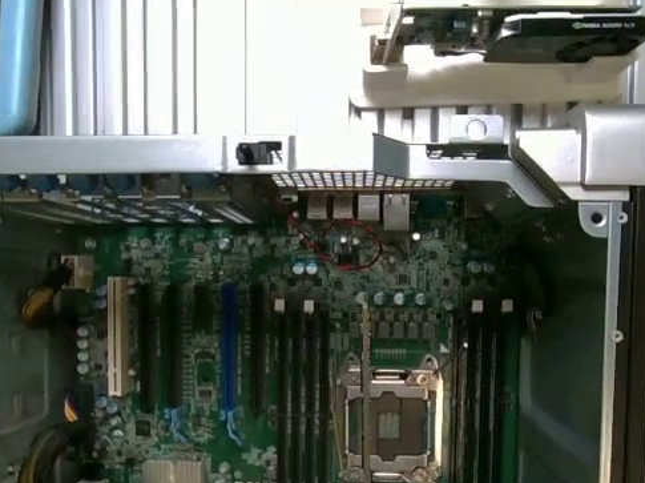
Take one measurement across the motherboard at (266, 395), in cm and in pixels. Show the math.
Actual size ~ 31.3 cm
Edges: (95, 417), (517, 365)
Size in the image = sqrt((517 - 95)**2 + (417 - 365)**2) = 425 px
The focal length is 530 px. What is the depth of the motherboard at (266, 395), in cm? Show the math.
Distance = focal length * actual size / size in the image = 530 * 31.3 / 425 = 39.0 cm
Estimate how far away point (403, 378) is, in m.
0.377
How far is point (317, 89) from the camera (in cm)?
39.1
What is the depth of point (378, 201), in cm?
34.7
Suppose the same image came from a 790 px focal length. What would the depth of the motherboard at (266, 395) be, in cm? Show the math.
Distance = focal length * actual size / size in the image = 790 * 31.3 / 425 = 58.2 cm
